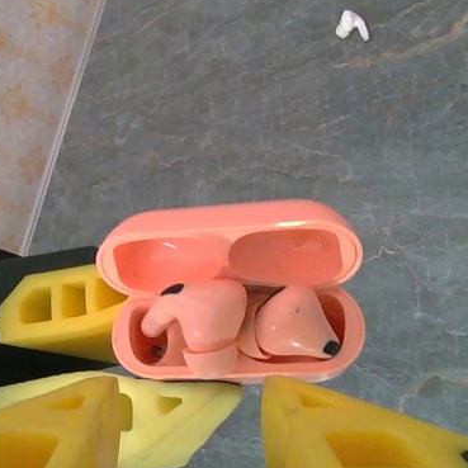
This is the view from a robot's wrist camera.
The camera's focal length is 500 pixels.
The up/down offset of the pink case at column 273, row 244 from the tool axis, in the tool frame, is 1.8 centimeters up.
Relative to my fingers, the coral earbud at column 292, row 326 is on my right.
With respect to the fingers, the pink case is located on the right.
